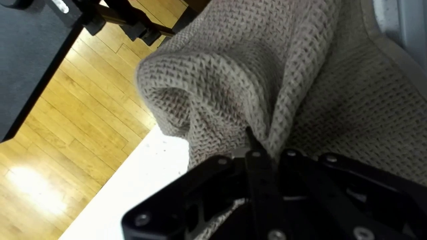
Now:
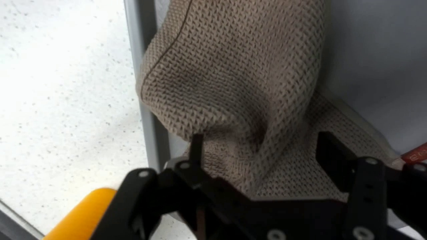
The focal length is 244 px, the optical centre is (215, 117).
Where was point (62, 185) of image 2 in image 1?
out of view
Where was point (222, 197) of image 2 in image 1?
on the gripper
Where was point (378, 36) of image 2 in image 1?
out of view
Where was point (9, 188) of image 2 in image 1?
out of view
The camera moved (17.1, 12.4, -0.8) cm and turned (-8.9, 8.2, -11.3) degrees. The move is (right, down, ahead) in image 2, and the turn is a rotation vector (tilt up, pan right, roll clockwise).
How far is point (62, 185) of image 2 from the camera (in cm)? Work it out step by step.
Match in image 1: out of view, so can't triangulate
Depth ≈ 28.5 cm
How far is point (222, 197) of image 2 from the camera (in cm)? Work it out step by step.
Match in image 1: it moves with the camera, so can't triangulate
Depth ≈ 8.8 cm
